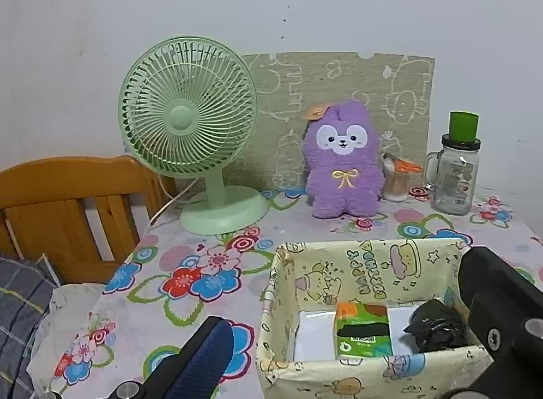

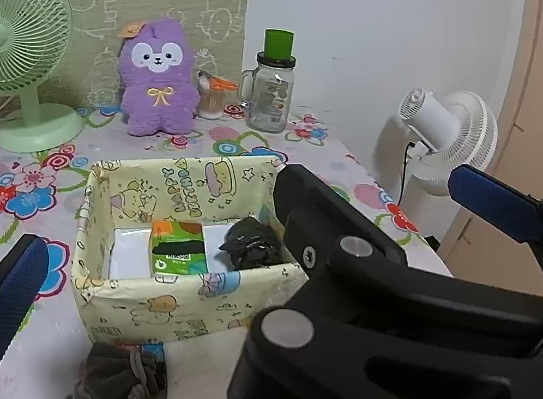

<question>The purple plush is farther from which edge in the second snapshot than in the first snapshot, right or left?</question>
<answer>right</answer>
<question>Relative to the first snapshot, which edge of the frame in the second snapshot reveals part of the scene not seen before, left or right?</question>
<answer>right</answer>
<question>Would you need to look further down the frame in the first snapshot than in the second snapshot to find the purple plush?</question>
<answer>yes</answer>
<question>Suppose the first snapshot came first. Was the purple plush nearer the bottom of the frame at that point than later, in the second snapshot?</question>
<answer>yes</answer>
